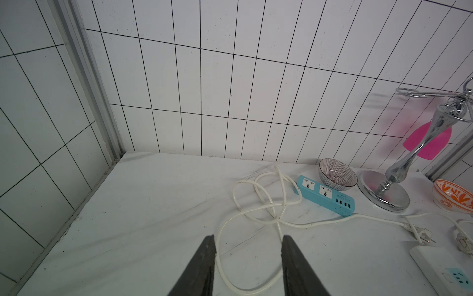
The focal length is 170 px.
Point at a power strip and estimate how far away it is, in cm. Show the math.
Location: (330, 198)
Endpoints: (321, 205), (329, 187)
Size in the image = √((329 − 321)² + (205 − 187)²) = 20 px
Physical size ≈ 5.3 cm
Depth = focal length × physical size ÷ size in the image = 170 × 5.3 ÷ 20 = 45.0 cm
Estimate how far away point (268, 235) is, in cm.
37.5
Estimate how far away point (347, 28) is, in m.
0.380
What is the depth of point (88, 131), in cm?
40.6
